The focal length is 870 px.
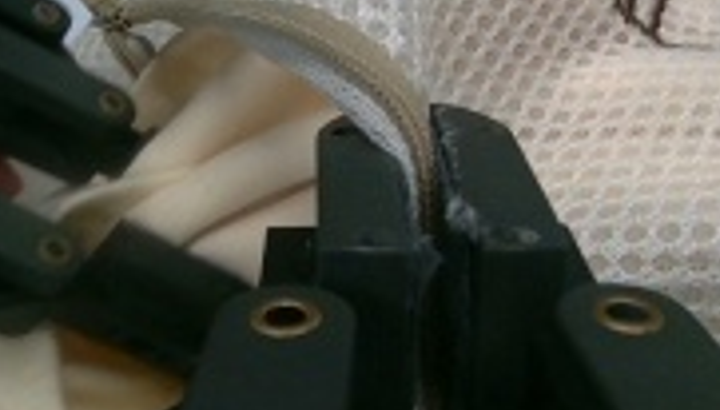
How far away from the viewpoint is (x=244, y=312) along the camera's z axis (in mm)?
75

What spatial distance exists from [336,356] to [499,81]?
10.7 cm

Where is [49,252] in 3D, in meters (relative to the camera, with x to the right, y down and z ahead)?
(-0.051, 0.008, 0.142)

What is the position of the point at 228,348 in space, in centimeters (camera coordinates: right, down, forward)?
(-1.1, 1.1, 7.1)

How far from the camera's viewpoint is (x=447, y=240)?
0.090m

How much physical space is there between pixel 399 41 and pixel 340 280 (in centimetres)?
6.1

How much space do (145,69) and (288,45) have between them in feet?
0.200

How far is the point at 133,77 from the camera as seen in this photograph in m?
0.178

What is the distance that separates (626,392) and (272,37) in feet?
0.269

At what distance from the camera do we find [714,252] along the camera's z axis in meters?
0.121

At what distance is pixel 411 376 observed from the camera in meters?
0.083

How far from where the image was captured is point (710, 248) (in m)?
0.121

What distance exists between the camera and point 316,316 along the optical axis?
7.5 cm

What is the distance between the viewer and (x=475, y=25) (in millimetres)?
167

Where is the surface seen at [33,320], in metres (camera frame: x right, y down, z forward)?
(-0.055, 0.019, 0.145)

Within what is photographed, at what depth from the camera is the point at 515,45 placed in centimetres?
16.9

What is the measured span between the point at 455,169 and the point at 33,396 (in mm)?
92
